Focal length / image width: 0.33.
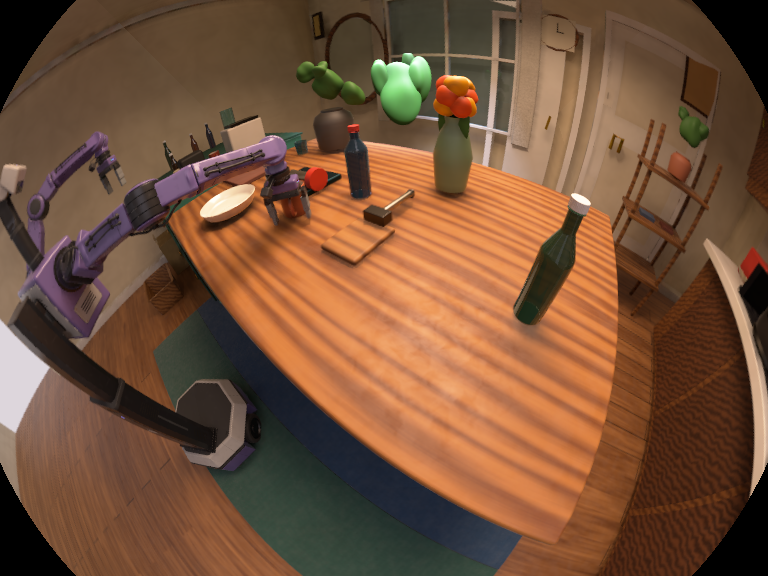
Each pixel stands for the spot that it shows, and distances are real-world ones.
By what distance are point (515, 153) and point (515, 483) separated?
2514 millimetres

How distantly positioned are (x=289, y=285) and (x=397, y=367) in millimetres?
306

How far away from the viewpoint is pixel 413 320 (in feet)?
1.526

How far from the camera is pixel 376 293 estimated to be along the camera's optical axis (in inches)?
20.26

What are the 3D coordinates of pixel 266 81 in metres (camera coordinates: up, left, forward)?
(2.619, 1.490, 2.227)

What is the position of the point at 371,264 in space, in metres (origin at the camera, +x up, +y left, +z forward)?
(0.053, 0.028, 0.574)

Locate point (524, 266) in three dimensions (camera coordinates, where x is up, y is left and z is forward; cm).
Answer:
(5.1, -33.6, 54.4)

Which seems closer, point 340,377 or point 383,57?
point 340,377

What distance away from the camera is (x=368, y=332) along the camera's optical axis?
0.453 meters

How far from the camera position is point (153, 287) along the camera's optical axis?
184.2 centimetres

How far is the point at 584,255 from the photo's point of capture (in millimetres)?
563

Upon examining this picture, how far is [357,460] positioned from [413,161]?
1.407m

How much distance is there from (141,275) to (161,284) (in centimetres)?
58.3

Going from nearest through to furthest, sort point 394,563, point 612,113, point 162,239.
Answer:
point 394,563
point 612,113
point 162,239

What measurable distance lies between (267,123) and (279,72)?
2.465ft

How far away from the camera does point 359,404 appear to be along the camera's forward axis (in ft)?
1.194

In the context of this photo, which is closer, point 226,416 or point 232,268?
point 232,268

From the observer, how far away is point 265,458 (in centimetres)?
101.5

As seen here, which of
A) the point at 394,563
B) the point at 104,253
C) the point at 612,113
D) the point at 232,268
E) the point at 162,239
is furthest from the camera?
the point at 162,239

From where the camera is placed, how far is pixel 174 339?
152.5 centimetres

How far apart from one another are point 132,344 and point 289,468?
6.488 ft

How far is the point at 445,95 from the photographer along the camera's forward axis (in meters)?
0.537
